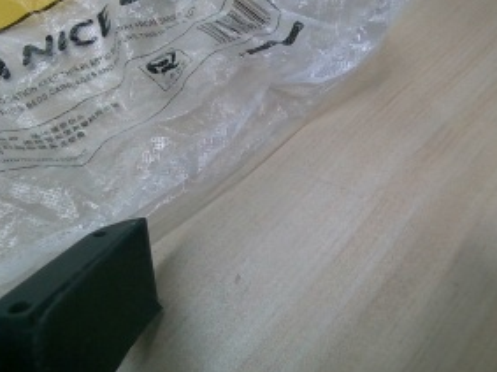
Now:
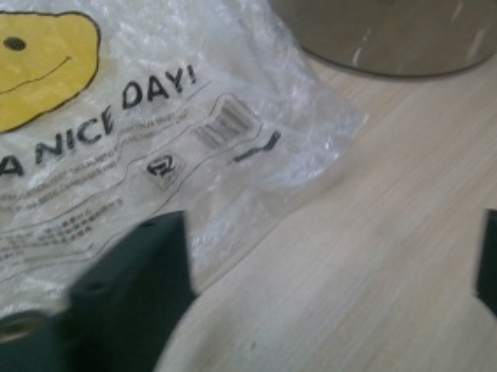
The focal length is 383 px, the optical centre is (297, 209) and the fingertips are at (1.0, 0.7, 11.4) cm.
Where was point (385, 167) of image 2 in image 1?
[424, 60]
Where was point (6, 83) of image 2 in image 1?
out of view
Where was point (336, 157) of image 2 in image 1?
[370, 49]
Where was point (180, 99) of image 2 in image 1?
out of view
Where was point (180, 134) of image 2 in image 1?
[185, 31]
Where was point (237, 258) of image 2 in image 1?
[253, 165]
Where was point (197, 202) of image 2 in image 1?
[203, 99]
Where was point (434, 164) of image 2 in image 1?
[473, 56]
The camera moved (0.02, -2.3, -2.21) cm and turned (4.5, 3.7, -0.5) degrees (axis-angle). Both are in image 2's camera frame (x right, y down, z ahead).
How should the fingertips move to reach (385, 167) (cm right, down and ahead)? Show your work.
Same point in image 1: (424, 60)
Lens distortion: small
Corrected for the turn = (424, 60) rotated by (-4.5, -3.7, 0.5) degrees = (395, 97)
Disparity in y = 97 - 167 = -70 px
Pixels from centre = 97 - 209 = -112 px
Depth = (focal length × move down - pixels from centre × move ahead) / disparity = (383 × (-2.3) - (-112) × (-2.21)) / (-70) = (-880.9 - 247.52) / (-70) = -1128.42 / (-70) = 16.1 cm
Right of the camera = (x - centre x) × depth / focal length = (385 - 297) × 16.1 / 383 = 3.7 cm
Down from the camera = (y - centre y) × depth / focal length = (167 - 209) × 16.1 / 383 = -1.8 cm
Offset = (right, down, depth) - fingertips = (3.7, -1.8, 16.1) - (1.0, 0.7, 11.4) = (2.7, -2.5, 4.7) cm
Between the fingers? no
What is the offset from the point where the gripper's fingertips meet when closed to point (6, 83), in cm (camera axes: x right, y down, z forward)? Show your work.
Same point in image 1: out of view, so can't triangulate
Depth by eye ≈ 17.2 cm
Right of the camera = (x - centre x) × depth / focal length = (6 - 297) × 17.2 / 383 = -13.1 cm
Down from the camera = (y - centre y) × depth / focal length = (83 - 209) × 17.2 / 383 = -5.7 cm
Offset = (right, down, depth) - fingertips = (-13.1, -5.7, 17.2) - (1.0, 0.7, 11.4) = (-14.1, -6.4, 5.8) cm
Between the fingers? no
